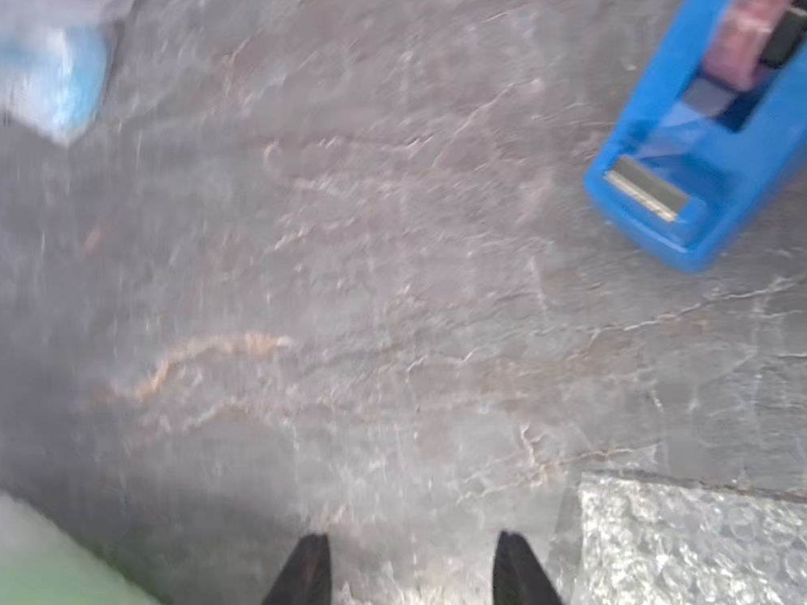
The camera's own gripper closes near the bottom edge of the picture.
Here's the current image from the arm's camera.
<question>How far the fingers are from the tape dispenser at (776, 53)? No need to be exact. Spell it out.</question>
<answer>Seventeen centimetres.</answer>
